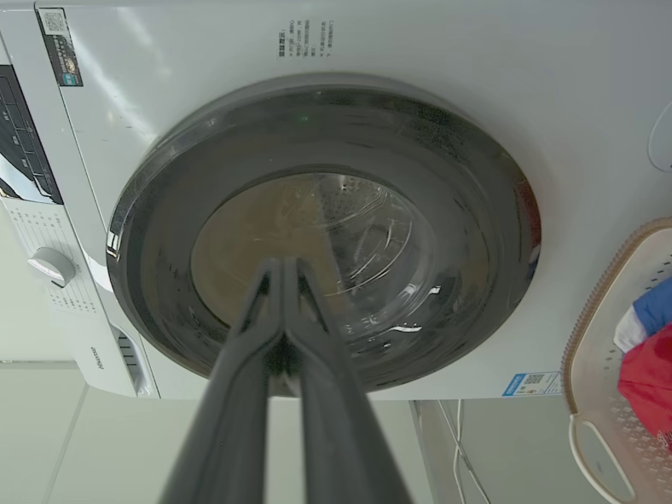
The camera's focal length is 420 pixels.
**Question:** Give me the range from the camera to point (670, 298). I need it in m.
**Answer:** 0.481

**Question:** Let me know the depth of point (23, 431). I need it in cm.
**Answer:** 122.4

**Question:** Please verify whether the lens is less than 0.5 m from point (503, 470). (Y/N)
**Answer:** N

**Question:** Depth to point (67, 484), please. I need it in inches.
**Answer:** 43.9

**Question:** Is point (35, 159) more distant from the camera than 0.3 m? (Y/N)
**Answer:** Y

